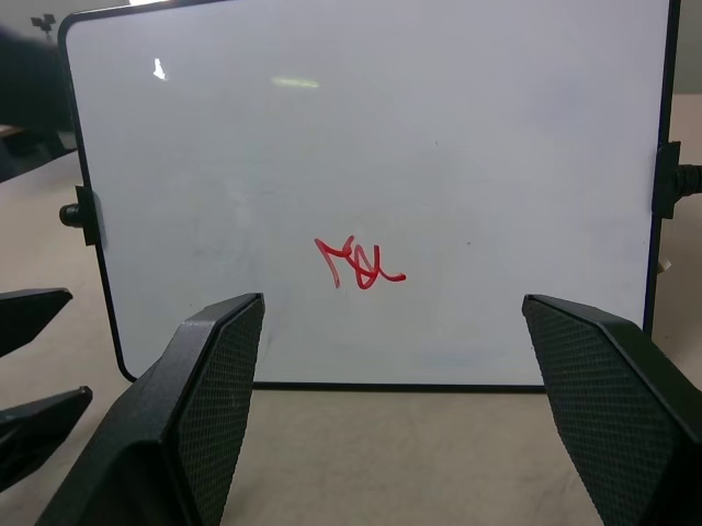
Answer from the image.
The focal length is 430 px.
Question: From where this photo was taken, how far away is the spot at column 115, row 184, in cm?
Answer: It's roughly 23.8 cm from the lens.

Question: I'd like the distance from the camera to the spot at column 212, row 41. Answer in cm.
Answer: Around 21.3 cm.

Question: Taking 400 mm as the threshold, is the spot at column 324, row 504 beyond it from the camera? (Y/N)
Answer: N

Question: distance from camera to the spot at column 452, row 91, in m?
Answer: 0.201 m, roughly.

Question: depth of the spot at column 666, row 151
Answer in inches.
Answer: About 7.7 in.

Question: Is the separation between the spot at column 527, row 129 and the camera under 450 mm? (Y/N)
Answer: Y

